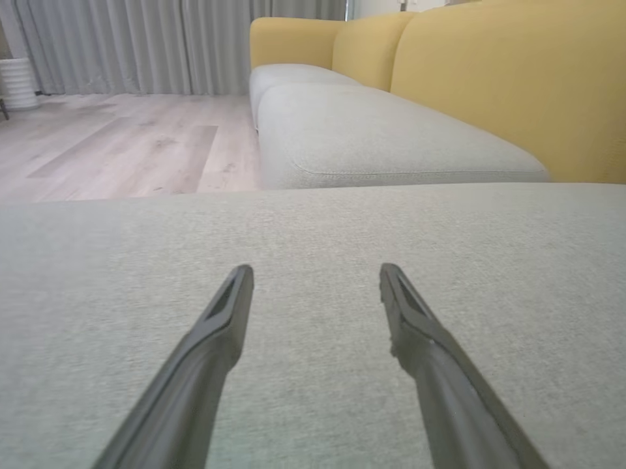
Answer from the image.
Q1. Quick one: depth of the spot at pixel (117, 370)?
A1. around 0.154 m

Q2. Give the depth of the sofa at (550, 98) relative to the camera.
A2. around 0.688 m

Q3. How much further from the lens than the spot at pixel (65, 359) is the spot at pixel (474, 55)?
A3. around 0.774 m

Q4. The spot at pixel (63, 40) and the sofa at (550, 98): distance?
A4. around 3.859 m

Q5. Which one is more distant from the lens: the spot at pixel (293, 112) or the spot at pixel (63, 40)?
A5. the spot at pixel (63, 40)

